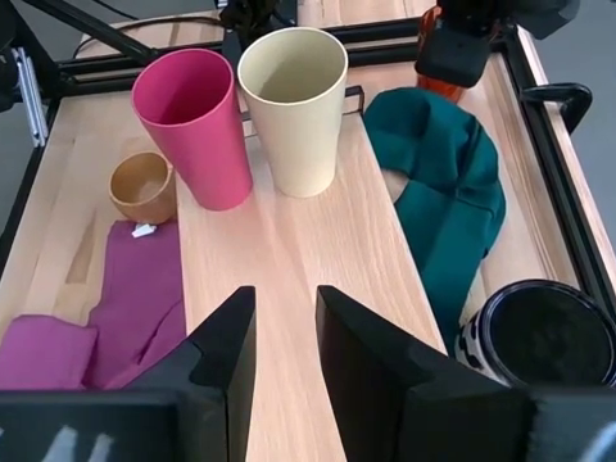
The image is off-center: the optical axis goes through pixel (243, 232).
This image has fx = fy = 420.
If the camera's axes are x right, y down, z forward, what are the coordinates of the magenta cup relative to the camera, in cm?
Answer: (-5.5, -11.4, 33.9)
